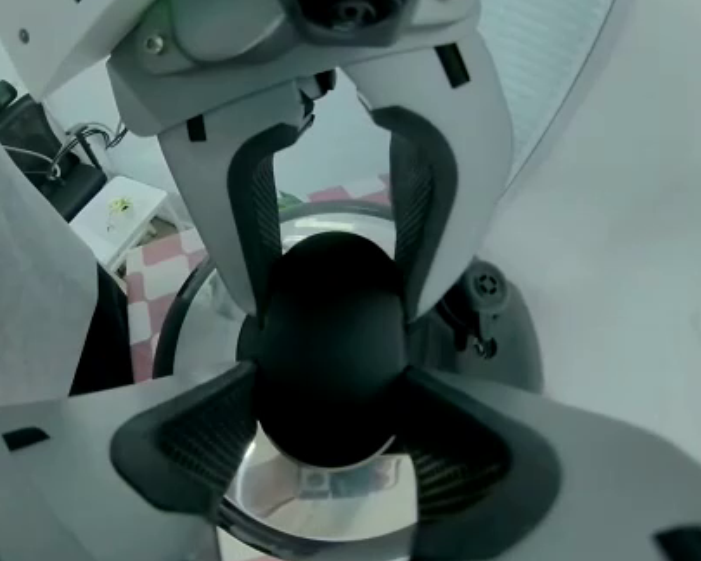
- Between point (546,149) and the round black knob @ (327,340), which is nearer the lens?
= round black knob @ (327,340)
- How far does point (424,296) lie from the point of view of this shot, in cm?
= 11.9
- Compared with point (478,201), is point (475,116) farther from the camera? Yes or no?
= No.
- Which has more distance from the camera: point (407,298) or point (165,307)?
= point (165,307)
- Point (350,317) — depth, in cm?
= 8.3
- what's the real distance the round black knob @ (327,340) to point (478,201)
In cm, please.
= 7.7
